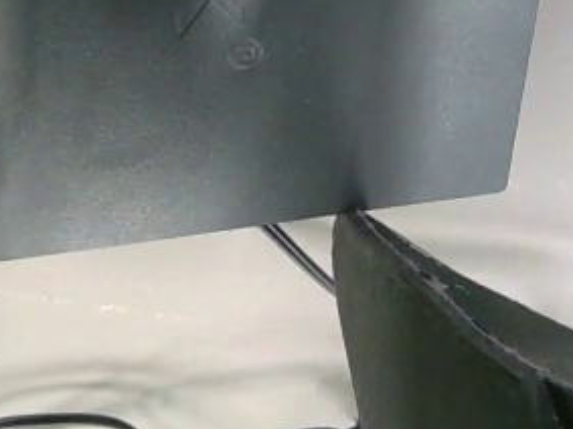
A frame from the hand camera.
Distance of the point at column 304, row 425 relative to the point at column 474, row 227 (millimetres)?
The point at column 474, row 227 and the point at column 304, row 425 are 81 mm apart.
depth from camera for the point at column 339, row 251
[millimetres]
The camera is separated from the point at column 339, row 251 by 148 mm.
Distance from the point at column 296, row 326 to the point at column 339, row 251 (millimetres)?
The distance from the point at column 339, row 251 to the point at column 296, row 326 is 62 mm.
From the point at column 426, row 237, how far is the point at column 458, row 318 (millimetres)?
The actual distance between the point at column 426, row 237 and the point at column 458, row 318 is close to 94 mm.
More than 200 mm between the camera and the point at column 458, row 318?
nope
